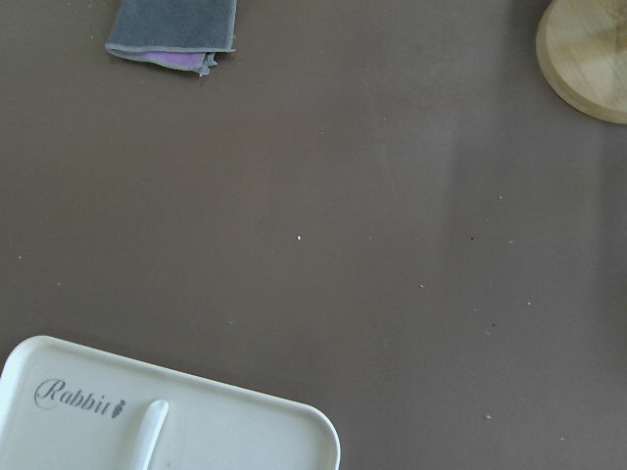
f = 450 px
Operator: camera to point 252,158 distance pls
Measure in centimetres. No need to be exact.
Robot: 43 cm.
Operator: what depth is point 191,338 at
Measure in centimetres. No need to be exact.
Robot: 40 cm.
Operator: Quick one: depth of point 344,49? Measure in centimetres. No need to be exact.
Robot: 44 cm.
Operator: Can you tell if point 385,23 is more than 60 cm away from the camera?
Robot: Nope.
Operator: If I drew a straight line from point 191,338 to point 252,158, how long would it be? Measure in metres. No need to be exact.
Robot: 0.17 m.
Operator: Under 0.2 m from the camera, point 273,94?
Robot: Nope.
